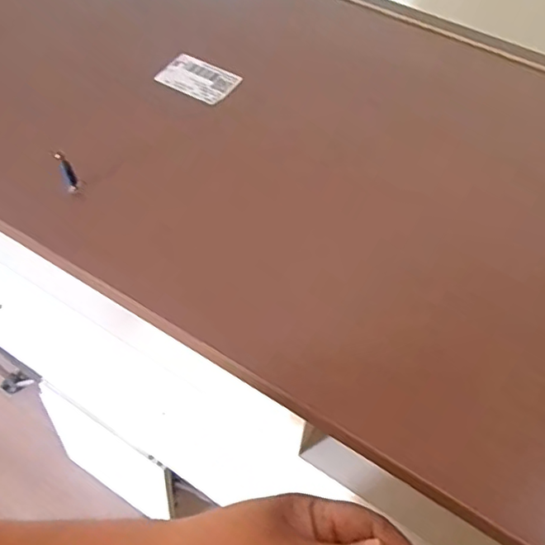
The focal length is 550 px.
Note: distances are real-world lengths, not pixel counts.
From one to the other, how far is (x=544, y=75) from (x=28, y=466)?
183.9 centimetres

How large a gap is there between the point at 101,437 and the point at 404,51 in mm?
1297

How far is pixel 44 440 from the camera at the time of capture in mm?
1780

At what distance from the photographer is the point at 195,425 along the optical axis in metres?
1.683

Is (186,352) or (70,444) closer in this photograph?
(70,444)

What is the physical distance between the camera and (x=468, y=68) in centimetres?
50.1

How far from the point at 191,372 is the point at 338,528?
1403 mm

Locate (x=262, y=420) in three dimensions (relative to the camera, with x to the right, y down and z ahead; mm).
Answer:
(-32, 458, 1706)

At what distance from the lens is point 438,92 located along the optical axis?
0.507m

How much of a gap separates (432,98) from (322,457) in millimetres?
412

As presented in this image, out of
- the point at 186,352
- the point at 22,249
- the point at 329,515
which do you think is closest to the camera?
the point at 329,515

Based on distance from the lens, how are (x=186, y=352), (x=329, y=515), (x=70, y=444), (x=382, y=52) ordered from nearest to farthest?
(x=329, y=515) < (x=382, y=52) < (x=70, y=444) < (x=186, y=352)

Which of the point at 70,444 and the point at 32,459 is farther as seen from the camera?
the point at 32,459

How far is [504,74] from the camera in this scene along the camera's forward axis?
0.500 m

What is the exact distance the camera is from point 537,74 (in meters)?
0.495

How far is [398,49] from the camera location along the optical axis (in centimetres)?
48.7

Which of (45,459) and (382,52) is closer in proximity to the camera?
(382,52)

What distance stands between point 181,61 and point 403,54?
0.641 ft

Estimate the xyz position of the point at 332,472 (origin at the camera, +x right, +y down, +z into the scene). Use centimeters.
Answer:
(7.0, 23.5, 64.8)

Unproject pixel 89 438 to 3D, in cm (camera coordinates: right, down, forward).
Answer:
(-47.5, 43.0, 143.3)

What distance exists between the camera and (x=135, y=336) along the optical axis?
1.581 m

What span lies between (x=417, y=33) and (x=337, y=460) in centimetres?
46.3

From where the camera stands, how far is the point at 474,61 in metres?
0.498
